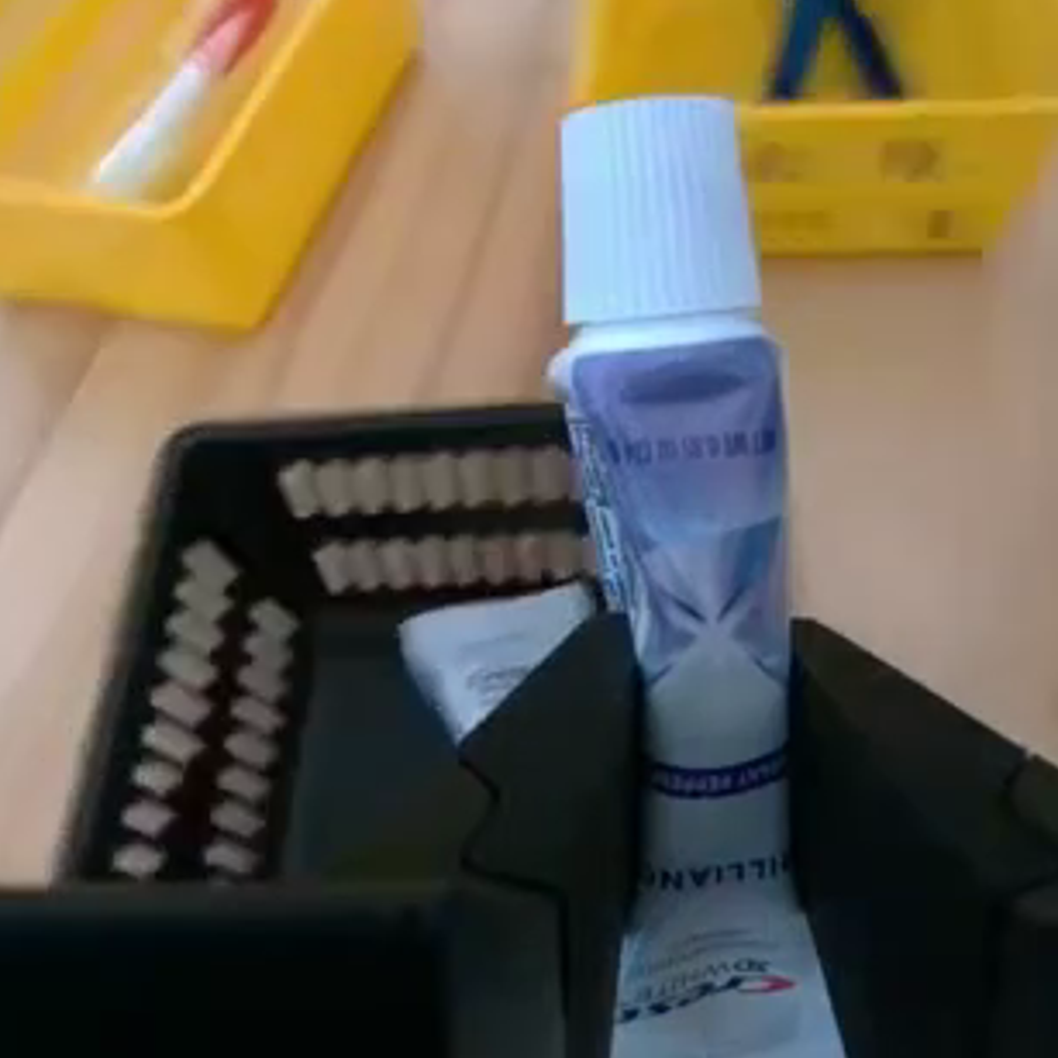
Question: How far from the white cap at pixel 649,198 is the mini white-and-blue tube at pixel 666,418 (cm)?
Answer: 1.9 centimetres

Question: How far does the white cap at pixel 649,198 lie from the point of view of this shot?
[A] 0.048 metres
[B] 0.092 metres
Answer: B

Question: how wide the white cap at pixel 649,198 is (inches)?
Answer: 0.6 inches

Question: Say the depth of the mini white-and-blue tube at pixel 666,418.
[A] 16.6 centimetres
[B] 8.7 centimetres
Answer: B

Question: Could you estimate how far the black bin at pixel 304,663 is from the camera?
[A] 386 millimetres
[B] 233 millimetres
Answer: B

